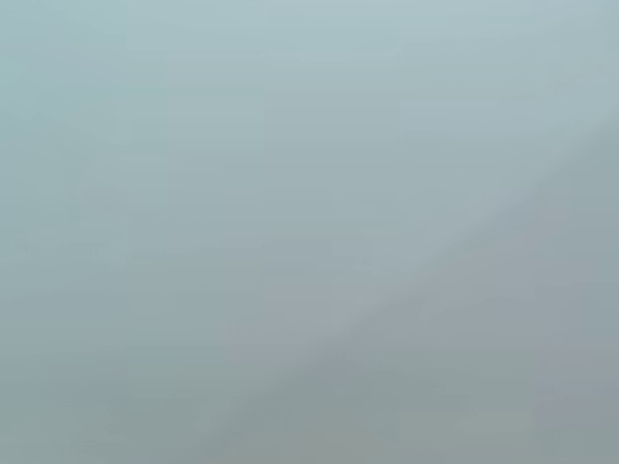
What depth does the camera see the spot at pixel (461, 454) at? 20.9 inches.
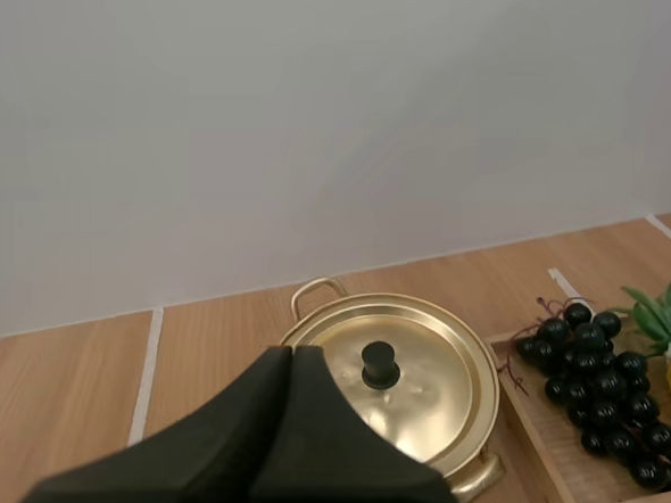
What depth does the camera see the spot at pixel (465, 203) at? 19.5 inches.
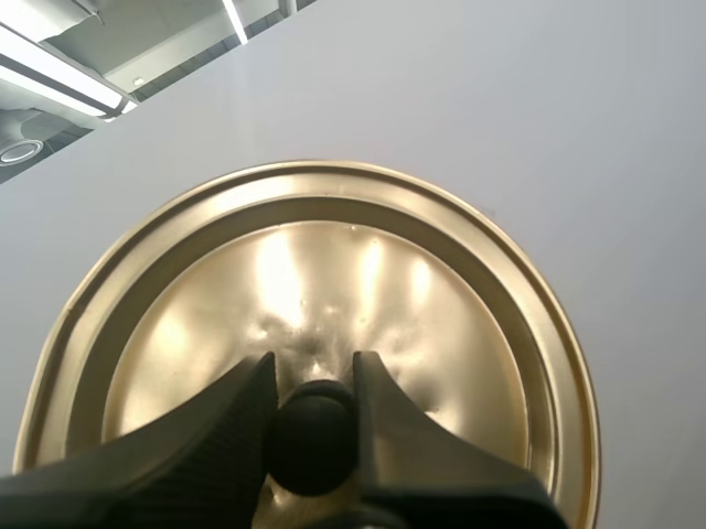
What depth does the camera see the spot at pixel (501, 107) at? 12.7 inches.
